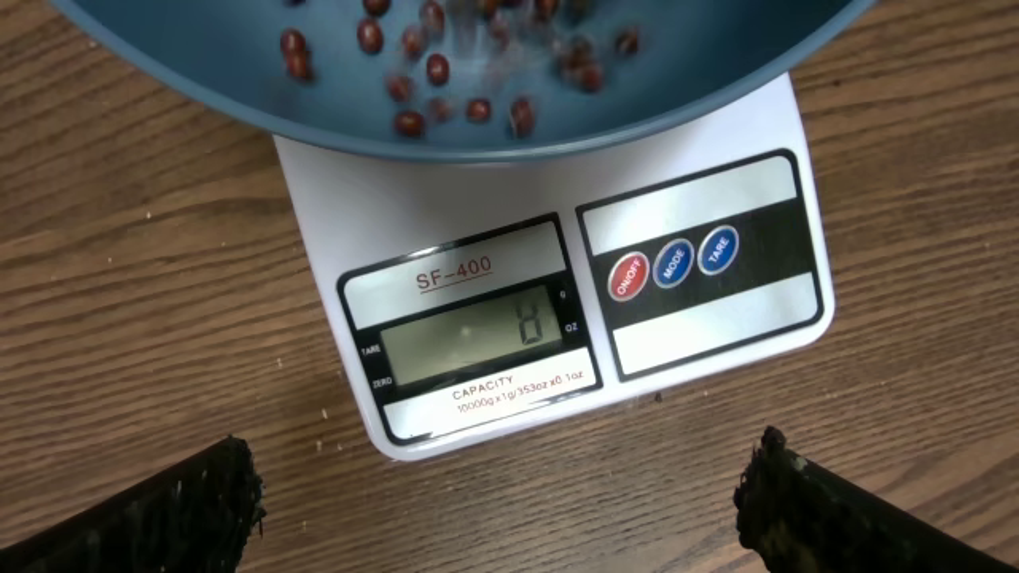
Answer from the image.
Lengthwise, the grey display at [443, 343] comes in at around 2.0 inches.
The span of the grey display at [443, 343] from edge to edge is 0.7 inches.
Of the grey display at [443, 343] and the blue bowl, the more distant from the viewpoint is the grey display.
